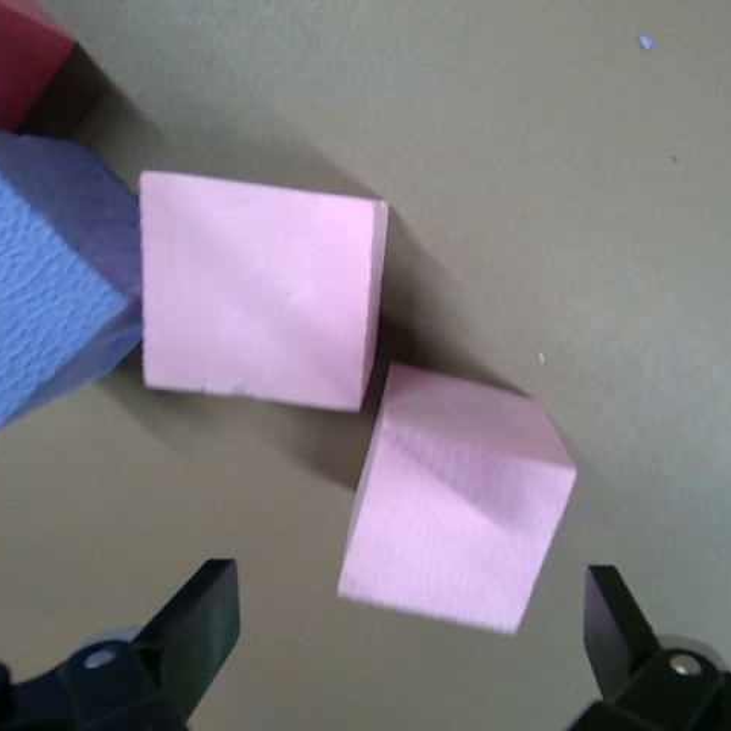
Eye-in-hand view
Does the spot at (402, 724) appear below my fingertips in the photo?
Yes.
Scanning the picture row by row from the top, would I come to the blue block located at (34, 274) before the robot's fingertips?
Yes.
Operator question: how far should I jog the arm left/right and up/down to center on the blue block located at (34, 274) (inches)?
4.0 in to the left and 3.5 in up.
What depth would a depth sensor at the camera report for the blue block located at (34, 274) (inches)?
~6.2 in.
